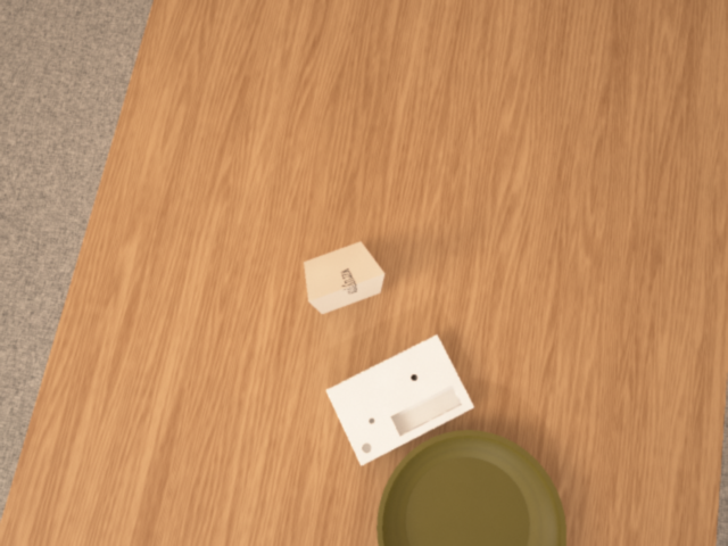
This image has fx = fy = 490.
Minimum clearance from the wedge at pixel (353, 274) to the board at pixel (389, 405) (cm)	5
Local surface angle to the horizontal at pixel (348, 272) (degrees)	64
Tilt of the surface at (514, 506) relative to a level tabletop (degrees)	0
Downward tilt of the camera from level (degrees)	80
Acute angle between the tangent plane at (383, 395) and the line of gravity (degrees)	90
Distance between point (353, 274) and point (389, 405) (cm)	11
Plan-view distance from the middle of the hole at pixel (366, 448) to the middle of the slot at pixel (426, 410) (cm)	5
